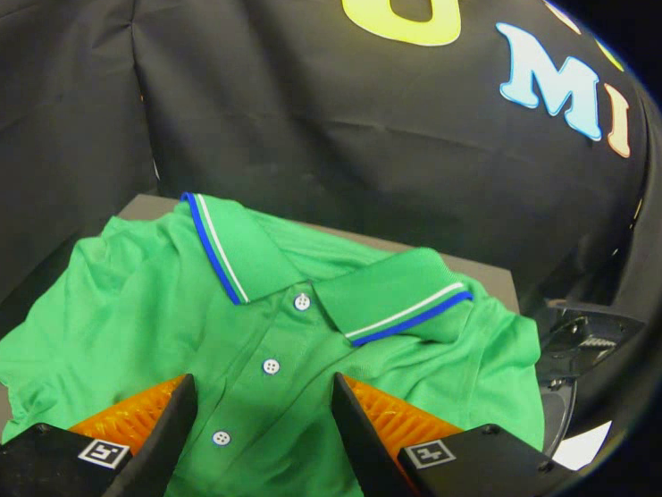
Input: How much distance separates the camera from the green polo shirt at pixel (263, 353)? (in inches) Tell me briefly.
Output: Approximately 6.0 in.
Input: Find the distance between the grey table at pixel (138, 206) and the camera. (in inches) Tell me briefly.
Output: Close to 10.3 in.
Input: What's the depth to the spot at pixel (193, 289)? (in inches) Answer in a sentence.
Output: It's 6.8 in away.
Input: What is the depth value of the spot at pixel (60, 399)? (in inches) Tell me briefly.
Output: 3.8 in.
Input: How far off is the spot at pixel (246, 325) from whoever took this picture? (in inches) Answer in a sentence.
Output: I'd estimate 6.4 in.
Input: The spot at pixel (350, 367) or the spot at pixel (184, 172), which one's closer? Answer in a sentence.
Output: The spot at pixel (350, 367) is closer to the camera.
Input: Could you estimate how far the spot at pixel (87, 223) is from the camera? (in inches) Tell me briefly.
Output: About 19.3 in.
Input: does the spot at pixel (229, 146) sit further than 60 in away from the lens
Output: No.
